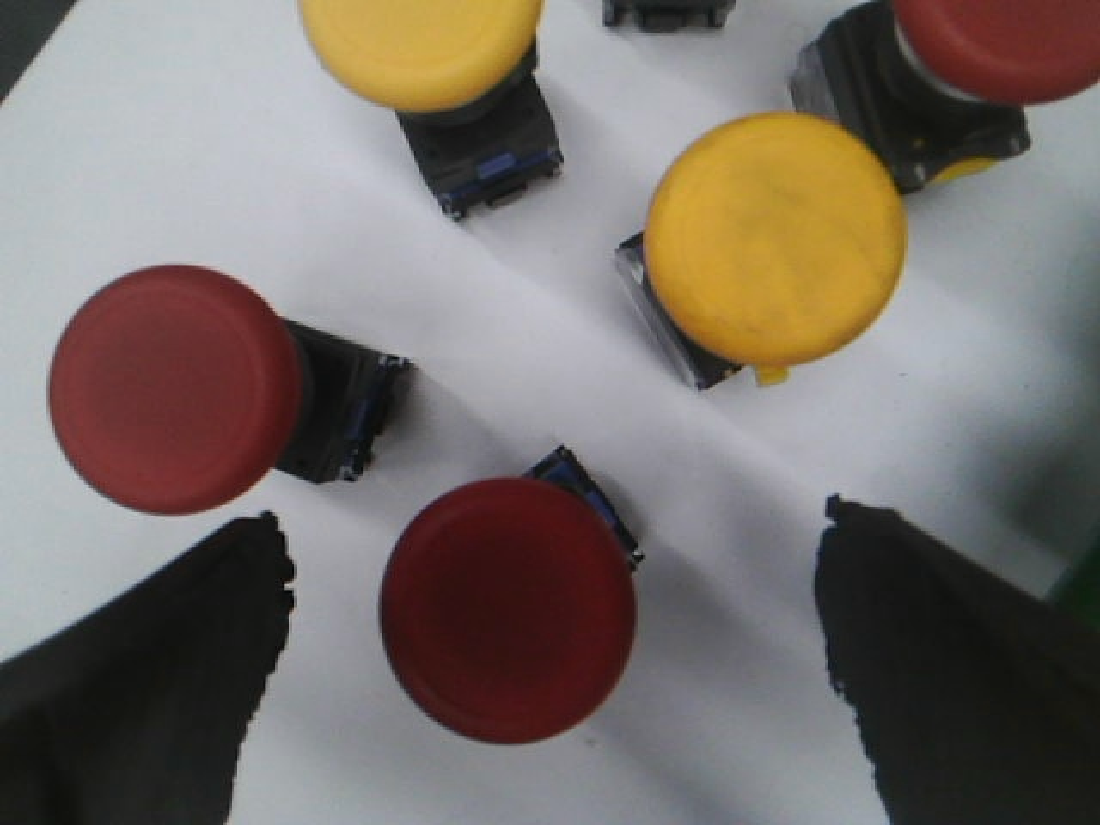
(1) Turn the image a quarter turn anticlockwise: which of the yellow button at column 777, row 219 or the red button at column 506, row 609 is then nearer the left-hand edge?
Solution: the yellow button
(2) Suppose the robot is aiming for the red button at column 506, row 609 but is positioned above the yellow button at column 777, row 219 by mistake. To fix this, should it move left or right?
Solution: left
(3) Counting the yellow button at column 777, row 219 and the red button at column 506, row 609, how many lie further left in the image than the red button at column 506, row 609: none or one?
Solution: none
